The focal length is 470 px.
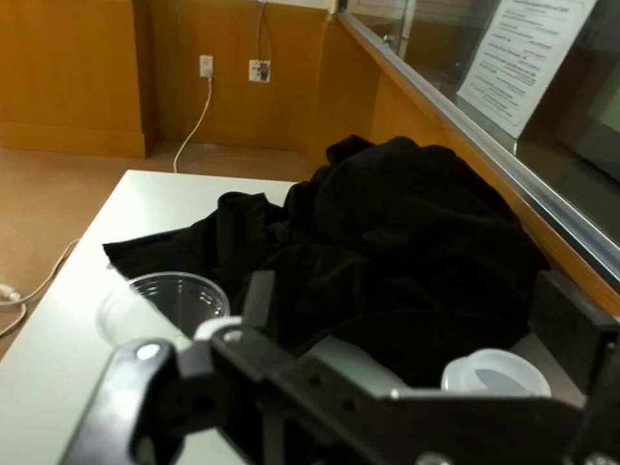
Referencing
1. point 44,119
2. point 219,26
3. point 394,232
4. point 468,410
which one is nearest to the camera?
point 468,410

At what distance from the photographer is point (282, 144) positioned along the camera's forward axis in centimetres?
329.8

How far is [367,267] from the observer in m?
0.455

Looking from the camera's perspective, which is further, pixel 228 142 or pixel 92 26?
pixel 228 142

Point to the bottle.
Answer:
(497, 374)

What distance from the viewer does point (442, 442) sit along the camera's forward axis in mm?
74

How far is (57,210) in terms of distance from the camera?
217.7 centimetres

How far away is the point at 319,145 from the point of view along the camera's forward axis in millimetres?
3304

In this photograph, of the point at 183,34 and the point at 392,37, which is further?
the point at 183,34

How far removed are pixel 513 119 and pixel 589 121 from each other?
0.130m

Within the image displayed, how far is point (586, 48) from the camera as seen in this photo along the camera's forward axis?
727mm

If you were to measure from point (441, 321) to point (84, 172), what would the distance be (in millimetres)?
2519

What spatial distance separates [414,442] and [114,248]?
0.530 metres

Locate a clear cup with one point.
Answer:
(181, 304)

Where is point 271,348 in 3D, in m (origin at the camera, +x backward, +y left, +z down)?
(-0.109, 0.009, 0.027)

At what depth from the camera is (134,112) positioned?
8.698 ft

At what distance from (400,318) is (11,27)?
2725 mm

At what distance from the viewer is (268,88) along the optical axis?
3077 mm

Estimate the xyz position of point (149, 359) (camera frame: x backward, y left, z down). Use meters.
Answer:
(-0.103, 0.035, 0.028)
